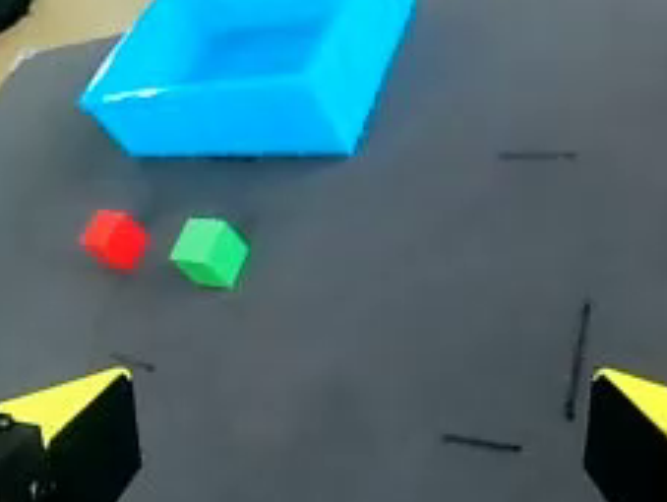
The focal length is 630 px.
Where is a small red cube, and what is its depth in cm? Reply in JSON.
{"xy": [113, 243], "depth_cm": 40.4}
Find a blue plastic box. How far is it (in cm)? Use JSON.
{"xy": [258, 48], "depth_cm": 53.0}
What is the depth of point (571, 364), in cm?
26.0
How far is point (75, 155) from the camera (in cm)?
55.7
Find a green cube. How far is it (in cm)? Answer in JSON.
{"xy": [208, 255], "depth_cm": 35.4}
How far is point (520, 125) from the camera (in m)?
0.37
